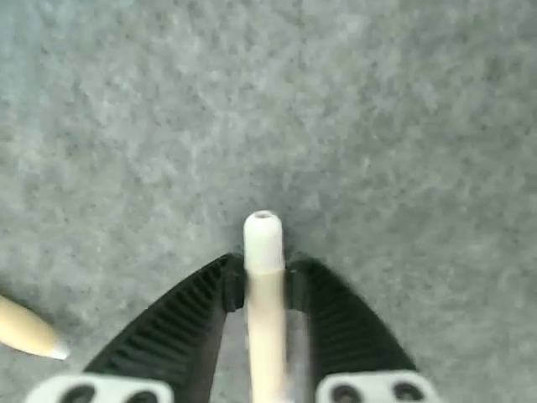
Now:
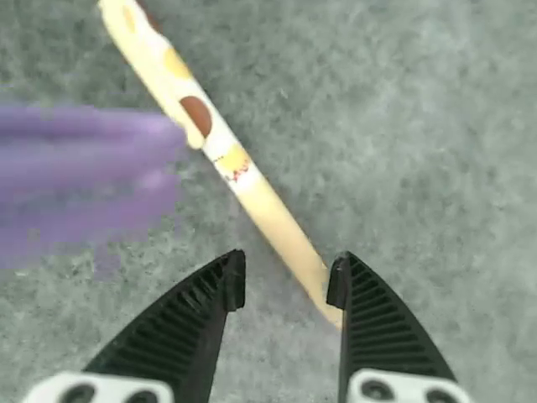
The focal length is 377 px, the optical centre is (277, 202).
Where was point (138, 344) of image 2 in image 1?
on the gripper
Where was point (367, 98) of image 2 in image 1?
out of view
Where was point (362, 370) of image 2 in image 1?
on the gripper
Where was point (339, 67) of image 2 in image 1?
out of view
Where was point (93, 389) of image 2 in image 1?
on the gripper
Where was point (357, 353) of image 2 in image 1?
on the gripper
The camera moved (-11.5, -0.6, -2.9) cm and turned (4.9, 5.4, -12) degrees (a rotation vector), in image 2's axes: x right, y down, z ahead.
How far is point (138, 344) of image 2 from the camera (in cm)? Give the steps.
Match in image 1: it moves with the camera, so can't triangulate
Depth by eye ≈ 8.6 cm
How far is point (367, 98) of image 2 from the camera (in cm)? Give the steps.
Match in image 1: out of view, so can't triangulate
Depth by eye ≈ 12.0 cm
